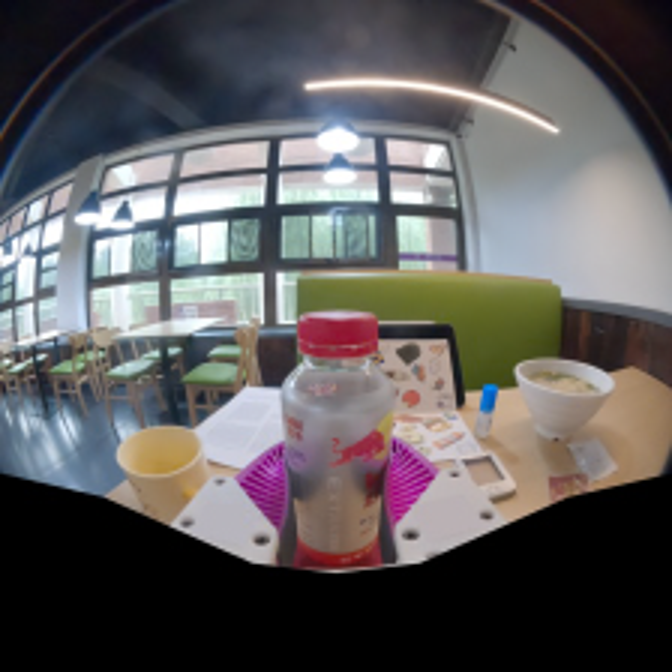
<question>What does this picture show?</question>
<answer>A gripper with magenta ribbed fingers is at a clear plastic bottle with a red cap, above a table in what looks like a café or canteen.</answer>
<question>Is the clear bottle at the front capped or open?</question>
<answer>It is capped.</answer>
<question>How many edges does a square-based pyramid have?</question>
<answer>A square-based pyramid has eight edges.</answer>
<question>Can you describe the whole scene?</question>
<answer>A wide-angle view shows a wooden table holding several items, including a bottle, a yellow cup, a white bowl, papers and a sticker-covered screen or laptop lid. Behind it are a green bench, wooden chairs with green seats and large gridded windows. Lamps hang from a dark ceiling.</answer>
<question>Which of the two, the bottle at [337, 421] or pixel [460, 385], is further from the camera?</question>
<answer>pixel [460, 385]</answer>
